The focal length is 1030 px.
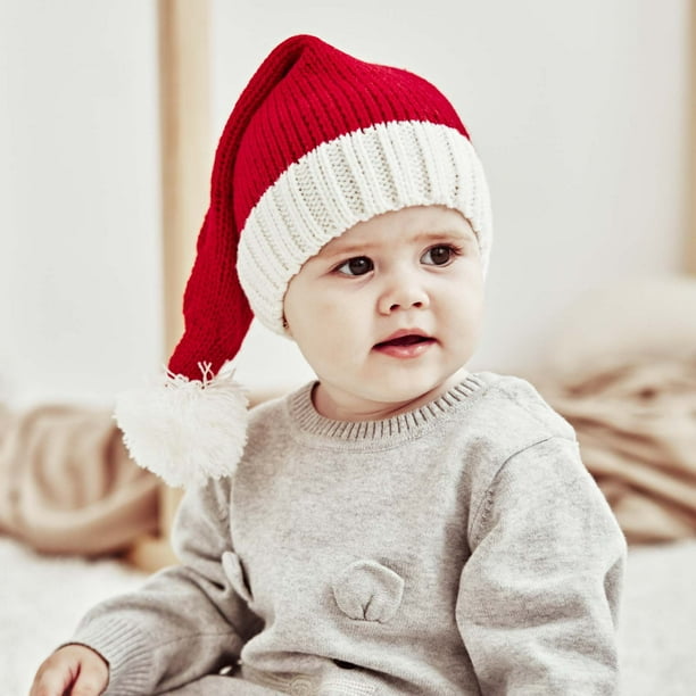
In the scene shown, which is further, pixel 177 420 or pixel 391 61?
pixel 391 61

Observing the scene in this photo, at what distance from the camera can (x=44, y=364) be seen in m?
2.50

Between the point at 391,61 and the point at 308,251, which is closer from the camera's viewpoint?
the point at 308,251

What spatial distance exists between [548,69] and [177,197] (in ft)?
4.16

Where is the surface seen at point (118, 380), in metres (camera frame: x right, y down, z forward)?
(-0.53, 0.07, 2.39)

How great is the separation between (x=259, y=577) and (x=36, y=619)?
736mm

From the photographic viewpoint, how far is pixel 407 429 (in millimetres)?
841

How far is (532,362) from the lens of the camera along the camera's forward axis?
106 inches

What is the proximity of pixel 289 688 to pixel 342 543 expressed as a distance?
0.44ft

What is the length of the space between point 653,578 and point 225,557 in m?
0.88

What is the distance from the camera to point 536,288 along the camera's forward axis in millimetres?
2611

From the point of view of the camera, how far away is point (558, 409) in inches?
75.5

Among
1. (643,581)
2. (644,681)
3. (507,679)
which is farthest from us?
(643,581)

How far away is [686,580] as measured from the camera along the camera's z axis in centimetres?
156

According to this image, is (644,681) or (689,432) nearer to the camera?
(644,681)

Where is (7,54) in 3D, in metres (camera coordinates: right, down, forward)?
(-0.79, -0.68, 2.39)

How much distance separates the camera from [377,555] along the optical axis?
2.66ft

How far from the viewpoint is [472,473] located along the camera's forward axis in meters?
0.79

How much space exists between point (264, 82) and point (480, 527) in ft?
1.37

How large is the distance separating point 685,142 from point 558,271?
1.75 feet

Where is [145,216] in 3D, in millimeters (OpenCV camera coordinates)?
(-446, -289, 2271)

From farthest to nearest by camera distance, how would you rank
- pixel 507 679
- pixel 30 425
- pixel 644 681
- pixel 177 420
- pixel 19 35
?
pixel 19 35 > pixel 30 425 > pixel 644 681 > pixel 177 420 > pixel 507 679

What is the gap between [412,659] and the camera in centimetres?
80
